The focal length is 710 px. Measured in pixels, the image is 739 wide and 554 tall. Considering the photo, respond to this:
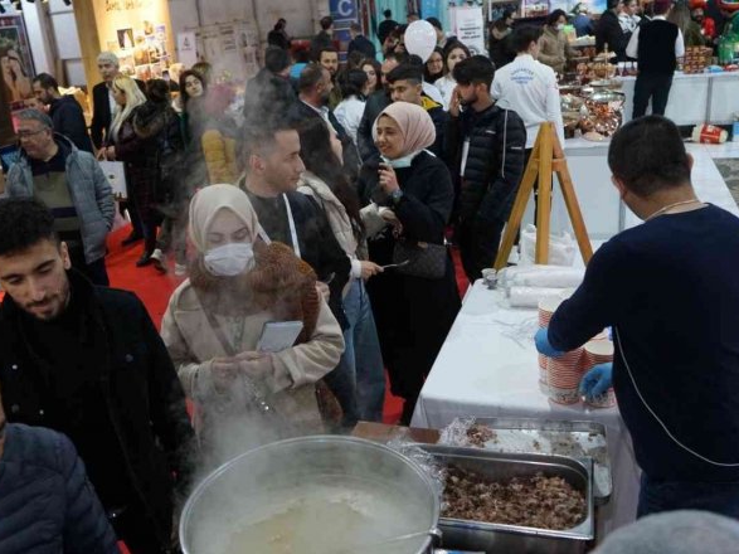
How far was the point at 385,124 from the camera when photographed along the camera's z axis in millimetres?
3355

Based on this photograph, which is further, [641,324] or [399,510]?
[641,324]

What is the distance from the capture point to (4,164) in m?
4.09

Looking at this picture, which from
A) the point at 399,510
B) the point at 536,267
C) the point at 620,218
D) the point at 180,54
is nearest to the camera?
the point at 399,510

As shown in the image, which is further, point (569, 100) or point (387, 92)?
point (569, 100)

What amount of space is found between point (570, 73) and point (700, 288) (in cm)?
1010

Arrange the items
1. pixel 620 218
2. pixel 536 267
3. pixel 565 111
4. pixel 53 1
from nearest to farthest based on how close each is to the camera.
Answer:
pixel 536 267 < pixel 620 218 < pixel 565 111 < pixel 53 1

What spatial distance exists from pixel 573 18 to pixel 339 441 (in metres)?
13.6

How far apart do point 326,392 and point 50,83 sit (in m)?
5.90

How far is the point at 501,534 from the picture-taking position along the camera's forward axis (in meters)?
1.62

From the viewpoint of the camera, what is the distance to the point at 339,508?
151 cm

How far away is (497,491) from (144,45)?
32.0 feet

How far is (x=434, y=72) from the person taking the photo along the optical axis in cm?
710

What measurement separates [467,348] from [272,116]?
123cm

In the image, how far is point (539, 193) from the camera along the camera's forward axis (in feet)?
9.87

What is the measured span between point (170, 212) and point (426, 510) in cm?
547

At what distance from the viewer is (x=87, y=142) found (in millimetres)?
6767

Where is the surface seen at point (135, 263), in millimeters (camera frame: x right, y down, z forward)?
(-2211, -125, 6554)

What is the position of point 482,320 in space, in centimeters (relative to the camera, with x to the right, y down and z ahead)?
(46, 18, 294)

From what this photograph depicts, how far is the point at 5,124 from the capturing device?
1058 cm

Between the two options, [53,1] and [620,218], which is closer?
[620,218]

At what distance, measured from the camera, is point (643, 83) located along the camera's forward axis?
914 centimetres

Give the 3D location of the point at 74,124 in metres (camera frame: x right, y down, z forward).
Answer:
(-2.85, -1.48, 6.68)
